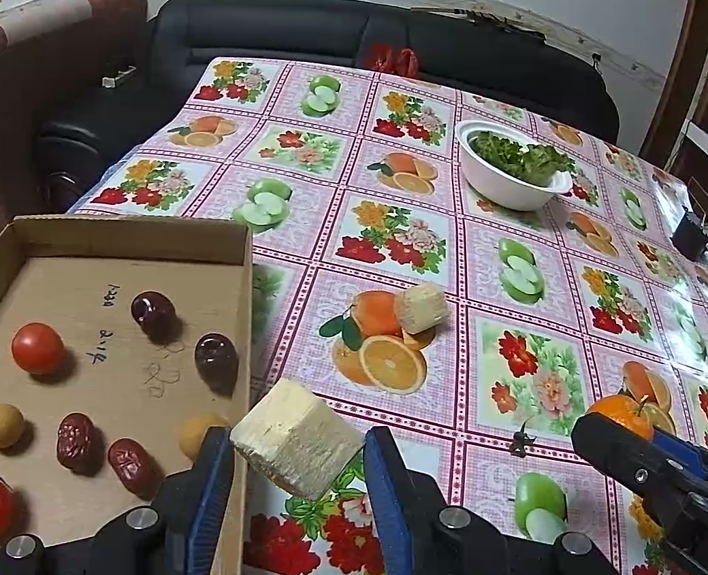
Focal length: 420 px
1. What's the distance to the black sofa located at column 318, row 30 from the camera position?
Roughly 131.2 cm.
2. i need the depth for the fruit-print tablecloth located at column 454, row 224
Approximately 41.0 cm.
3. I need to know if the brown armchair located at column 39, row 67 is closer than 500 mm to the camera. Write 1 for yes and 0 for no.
0
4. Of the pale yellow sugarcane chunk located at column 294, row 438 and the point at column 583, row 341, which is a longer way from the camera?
My answer is the point at column 583, row 341.
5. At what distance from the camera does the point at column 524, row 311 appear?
34.1 cm.
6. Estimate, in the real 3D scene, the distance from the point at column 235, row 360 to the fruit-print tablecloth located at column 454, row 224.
roughly 26.9 cm
